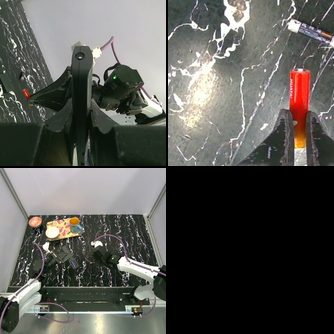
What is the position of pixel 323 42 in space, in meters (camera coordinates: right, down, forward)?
(0.060, -0.033, 0.220)

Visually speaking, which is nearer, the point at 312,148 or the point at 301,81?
the point at 312,148

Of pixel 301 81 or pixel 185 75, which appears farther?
pixel 185 75

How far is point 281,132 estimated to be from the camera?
0.11 meters

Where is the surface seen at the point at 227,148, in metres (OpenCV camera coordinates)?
(-0.021, 0.062, 0.267)

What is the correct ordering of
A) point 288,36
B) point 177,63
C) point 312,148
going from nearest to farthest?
point 312,148
point 288,36
point 177,63

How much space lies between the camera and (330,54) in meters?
0.23

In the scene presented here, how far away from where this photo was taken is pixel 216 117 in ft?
0.87

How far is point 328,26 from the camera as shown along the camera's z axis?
0.22 meters

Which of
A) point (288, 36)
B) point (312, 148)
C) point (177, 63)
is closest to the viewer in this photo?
point (312, 148)

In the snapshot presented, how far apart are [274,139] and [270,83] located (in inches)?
5.60

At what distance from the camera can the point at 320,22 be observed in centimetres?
22.5

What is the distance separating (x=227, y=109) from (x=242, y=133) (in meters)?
0.03

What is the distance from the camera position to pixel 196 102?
0.27m

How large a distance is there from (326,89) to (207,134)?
0.12 m

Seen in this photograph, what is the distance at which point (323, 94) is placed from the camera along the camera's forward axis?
0.771 feet

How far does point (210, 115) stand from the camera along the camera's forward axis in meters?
0.27

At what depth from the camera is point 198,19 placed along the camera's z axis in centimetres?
25.1

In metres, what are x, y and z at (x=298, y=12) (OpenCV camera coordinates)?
(0.040, -0.060, 0.228)

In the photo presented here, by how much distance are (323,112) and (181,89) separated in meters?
0.13

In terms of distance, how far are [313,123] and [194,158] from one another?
185 mm

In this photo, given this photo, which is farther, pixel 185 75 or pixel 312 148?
pixel 185 75
